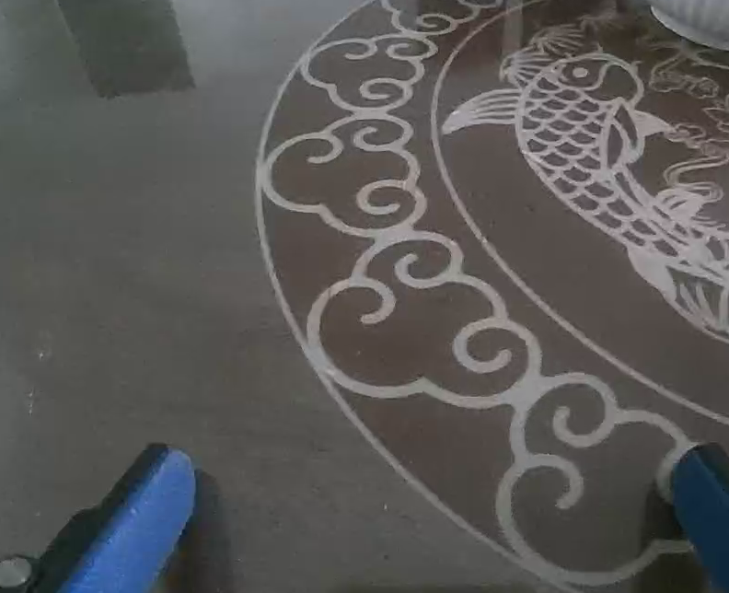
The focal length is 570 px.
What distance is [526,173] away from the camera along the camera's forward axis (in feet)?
0.53

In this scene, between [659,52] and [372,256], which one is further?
[659,52]

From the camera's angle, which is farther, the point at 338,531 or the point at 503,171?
the point at 503,171

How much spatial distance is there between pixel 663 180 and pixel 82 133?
0.689 feet

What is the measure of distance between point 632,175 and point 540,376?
7.7cm

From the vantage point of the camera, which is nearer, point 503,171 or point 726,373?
point 726,373

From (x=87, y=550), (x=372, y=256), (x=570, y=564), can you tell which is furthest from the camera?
(x=372, y=256)

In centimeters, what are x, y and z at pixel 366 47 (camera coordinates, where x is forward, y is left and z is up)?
(20.8, 0.1, 9.7)

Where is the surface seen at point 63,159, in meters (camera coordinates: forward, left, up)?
(0.189, 0.115, 0.050)

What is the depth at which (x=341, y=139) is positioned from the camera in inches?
6.95

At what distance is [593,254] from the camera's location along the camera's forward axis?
0.466 feet

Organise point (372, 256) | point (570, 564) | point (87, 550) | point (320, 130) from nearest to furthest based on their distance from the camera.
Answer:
point (87, 550) → point (570, 564) → point (372, 256) → point (320, 130)

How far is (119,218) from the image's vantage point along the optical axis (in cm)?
16.8

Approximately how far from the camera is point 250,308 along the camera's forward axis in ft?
0.47

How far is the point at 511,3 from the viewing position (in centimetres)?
22.3

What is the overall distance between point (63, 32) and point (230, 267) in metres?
0.22

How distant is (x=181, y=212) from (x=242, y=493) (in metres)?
0.09

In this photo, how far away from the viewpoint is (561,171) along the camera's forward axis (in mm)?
160

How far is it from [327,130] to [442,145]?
0.125 ft

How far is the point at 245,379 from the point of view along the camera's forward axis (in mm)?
132

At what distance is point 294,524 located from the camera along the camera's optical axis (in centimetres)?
11.2

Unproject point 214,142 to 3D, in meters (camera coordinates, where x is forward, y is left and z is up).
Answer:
(0.183, 0.052, 0.052)

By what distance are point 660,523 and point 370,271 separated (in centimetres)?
9.3
